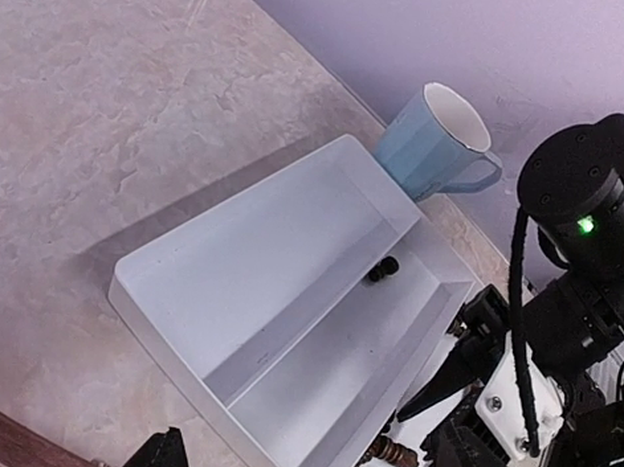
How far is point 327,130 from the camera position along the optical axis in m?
0.48

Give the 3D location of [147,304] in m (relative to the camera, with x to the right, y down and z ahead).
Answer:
(-0.104, 0.046, 0.282)

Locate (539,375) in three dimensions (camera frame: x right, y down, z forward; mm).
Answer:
(119, 74, 217)

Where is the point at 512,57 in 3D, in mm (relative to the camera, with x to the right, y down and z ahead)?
(236, -206, 490)

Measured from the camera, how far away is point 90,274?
272mm

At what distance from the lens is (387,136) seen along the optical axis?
0.43 metres

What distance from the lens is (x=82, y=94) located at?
0.34 metres

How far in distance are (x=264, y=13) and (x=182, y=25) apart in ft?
0.46

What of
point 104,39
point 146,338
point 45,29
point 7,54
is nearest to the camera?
point 146,338

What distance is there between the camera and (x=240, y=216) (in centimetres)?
35.6

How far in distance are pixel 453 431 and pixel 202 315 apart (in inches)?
9.16

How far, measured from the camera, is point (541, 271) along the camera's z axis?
1.933 feet

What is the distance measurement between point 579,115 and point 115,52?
0.50m

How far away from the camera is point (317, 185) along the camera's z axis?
16.29 inches

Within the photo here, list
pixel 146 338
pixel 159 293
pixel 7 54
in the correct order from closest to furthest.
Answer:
1. pixel 146 338
2. pixel 159 293
3. pixel 7 54

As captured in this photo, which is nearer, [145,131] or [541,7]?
[145,131]

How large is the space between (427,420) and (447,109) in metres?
0.28

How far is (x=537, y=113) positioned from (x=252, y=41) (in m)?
0.35

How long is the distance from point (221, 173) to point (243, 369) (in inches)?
6.30

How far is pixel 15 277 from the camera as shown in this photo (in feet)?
0.80

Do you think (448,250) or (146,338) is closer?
(146,338)

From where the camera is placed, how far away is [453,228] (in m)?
0.51

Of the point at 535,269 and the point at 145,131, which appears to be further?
the point at 535,269
